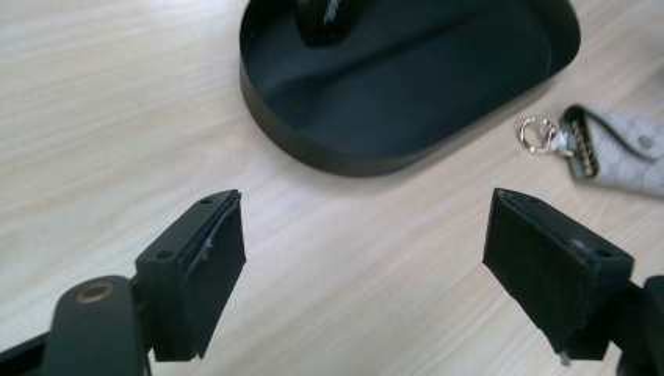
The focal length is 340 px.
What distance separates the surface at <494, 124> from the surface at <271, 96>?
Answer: roughly 16.9 cm
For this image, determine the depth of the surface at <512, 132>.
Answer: roughly 26.3 cm
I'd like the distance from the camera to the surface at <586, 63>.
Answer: roughly 31.9 cm
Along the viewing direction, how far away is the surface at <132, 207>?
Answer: roughly 17.8 cm
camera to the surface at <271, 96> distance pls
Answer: roughly 22.2 cm
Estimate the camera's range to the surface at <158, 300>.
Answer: roughly 6.5 cm
